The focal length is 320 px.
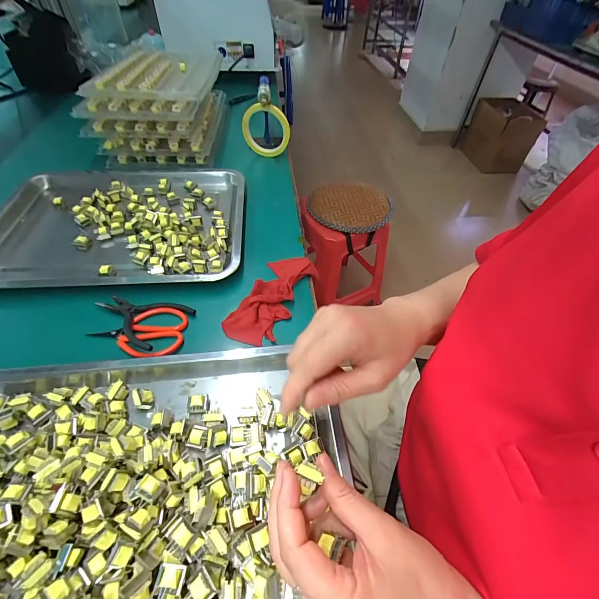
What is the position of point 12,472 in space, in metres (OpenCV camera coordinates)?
(-0.251, 0.152, 0.279)

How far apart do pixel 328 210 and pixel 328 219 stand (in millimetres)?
34

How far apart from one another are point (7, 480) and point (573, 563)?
1.329 feet

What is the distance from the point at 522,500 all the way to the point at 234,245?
16.24 inches

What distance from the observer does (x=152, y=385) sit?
348 mm

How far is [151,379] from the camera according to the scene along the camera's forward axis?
1.151 ft

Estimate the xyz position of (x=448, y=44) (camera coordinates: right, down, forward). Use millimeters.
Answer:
(789, -1350, 1686)

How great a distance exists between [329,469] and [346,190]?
1.017 m

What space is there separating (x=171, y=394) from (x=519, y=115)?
89.81 inches

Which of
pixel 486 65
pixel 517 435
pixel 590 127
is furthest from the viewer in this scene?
pixel 486 65

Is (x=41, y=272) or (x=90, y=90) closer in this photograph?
(x=41, y=272)

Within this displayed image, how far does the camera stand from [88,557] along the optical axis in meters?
0.244

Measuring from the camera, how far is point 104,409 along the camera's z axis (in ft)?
1.031

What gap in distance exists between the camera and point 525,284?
198 mm

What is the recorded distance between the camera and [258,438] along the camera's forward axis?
29.9cm

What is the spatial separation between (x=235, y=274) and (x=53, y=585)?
0.332 metres

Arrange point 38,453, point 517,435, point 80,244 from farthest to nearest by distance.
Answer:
point 80,244 → point 38,453 → point 517,435

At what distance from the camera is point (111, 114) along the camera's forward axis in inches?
22.21

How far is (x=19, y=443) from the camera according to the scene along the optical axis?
0.909 feet

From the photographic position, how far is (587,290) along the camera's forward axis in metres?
0.174

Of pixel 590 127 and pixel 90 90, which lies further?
pixel 590 127

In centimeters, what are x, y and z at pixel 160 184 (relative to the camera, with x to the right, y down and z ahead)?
(-25.0, -20.6, 57.1)

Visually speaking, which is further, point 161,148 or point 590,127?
point 590,127
